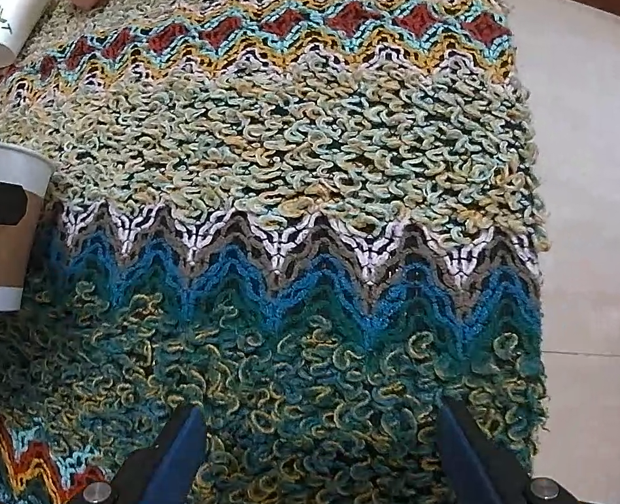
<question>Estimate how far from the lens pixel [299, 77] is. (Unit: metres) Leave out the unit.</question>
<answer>0.198</answer>
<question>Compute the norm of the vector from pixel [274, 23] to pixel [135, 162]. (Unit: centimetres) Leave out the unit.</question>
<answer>11.5</answer>
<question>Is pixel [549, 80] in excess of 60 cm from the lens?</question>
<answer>Yes.</answer>
